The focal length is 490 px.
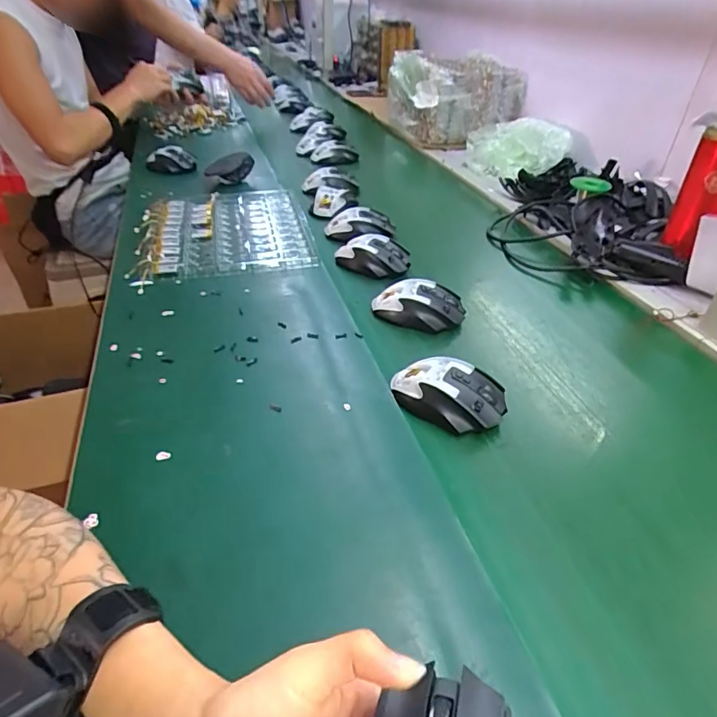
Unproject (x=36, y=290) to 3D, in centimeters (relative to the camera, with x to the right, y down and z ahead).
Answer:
(-100.0, -21.2, 150.9)

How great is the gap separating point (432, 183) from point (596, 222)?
0.53 m

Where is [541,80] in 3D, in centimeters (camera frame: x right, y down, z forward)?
(44.1, -67.3, 117.6)

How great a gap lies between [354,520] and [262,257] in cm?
47.7

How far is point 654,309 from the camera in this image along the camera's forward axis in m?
0.63

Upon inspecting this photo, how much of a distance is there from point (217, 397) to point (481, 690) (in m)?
0.36

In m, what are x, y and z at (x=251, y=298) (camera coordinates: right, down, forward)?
(-0.143, -0.081, 0.654)

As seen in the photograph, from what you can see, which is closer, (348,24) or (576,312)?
(576,312)

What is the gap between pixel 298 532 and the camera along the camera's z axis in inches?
14.76

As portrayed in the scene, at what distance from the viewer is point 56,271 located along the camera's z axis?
1258 mm

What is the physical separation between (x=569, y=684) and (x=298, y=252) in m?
0.62

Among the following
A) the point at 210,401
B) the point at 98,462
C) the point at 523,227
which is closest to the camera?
the point at 98,462

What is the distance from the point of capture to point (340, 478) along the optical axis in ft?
1.36

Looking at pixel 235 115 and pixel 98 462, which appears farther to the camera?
pixel 235 115

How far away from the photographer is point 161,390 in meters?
0.51

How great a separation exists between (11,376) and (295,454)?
121.6 centimetres

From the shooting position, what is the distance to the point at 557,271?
2.404 feet

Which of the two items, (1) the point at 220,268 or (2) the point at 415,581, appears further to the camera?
(1) the point at 220,268

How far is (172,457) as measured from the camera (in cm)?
43.0

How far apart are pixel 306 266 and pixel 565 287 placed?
0.39m

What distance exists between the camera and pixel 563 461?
1.478 feet

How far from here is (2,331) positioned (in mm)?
1252

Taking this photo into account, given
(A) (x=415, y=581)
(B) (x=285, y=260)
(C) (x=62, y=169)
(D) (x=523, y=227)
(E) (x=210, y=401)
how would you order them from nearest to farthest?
(A) (x=415, y=581) → (E) (x=210, y=401) → (B) (x=285, y=260) → (D) (x=523, y=227) → (C) (x=62, y=169)
